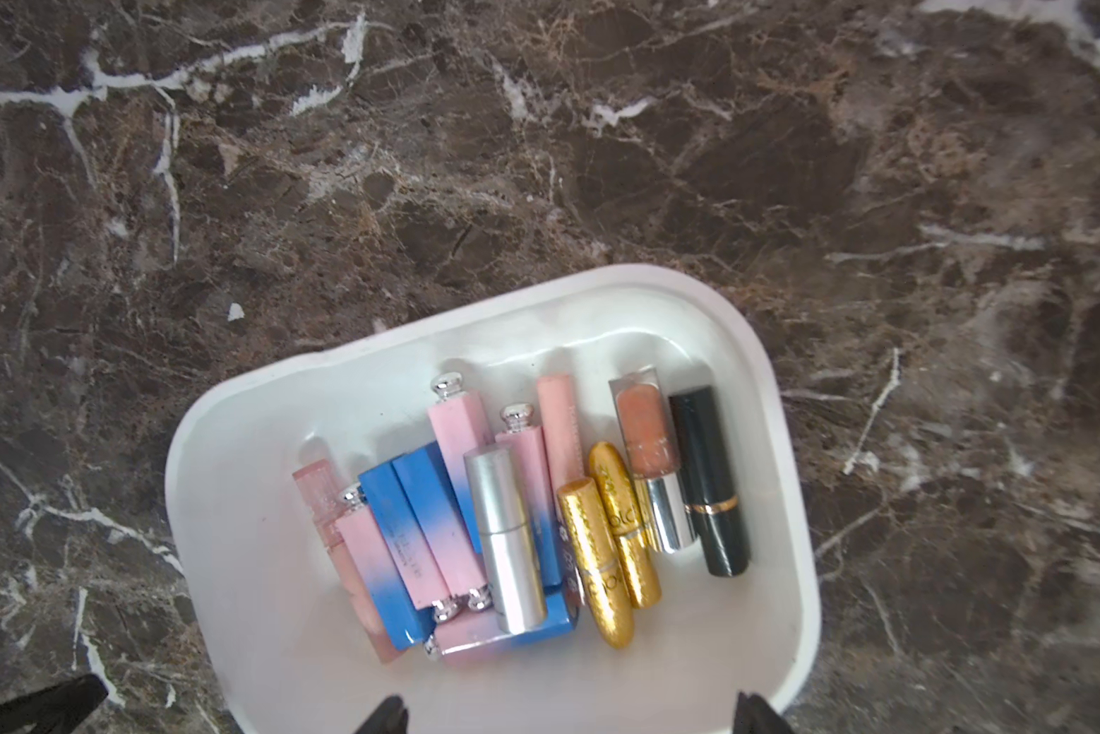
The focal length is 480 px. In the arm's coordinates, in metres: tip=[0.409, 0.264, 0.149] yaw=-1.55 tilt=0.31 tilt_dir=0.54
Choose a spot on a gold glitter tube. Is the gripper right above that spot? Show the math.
Gold glitter tube: at (604, 460)
Spot straight below the gripper: (615, 467)
Offset right in the image ≈ -0.006 m
Offset up in the image ≈ 0.003 m
Image right, in the arm's axes = (cos(yaw), sin(yaw)) = (cos(-1.55), sin(-1.55)) = (0.021, -1.000)
Image up, in the arm's axes = (-sin(yaw), cos(yaw)) = (1.000, 0.021)
Move = offset right × image right + offset up × image up = -0.006 × (0.021, -1.000) + 0.003 × (1.000, 0.021) = (0.003, 0.006) m
Target = tip + move = (0.409, 0.264) + (0.003, 0.006) = (0.412, 0.270) m
Length of the move = √(0.003² + 0.006²) = 0.007 m
Lined up (within 0.02 m)? 0.007 < 0.02, so yes
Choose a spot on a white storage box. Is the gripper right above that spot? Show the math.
White storage box: at (570, 701)
Spot straight below the gripper: (615, 467)
Offset right in the image ≈ -0.014 m
Offset up in the image ≈ -0.079 m
Image right, in the arm's axes = (cos(yaw), sin(yaw)) = (cos(-1.55), sin(-1.55)) = (0.021, -1.000)
Image up, in the arm's axes = (-sin(yaw), cos(yaw)) = (1.000, 0.021)
Move = offset right × image right + offset up × image up = -0.014 × (0.021, -1.000) + (-0.079) × (1.000, 0.021) = (-0.079, 0.012) m
Target = tip + move = (0.409, 0.264) + (-0.079, 0.012) = (0.330, 0.276) m
Length of the move = √((-0.079)² + 0.012²) = 0.080 m
Lined up (within 0.02 m)? 0.080 ≥ 0.02, so no
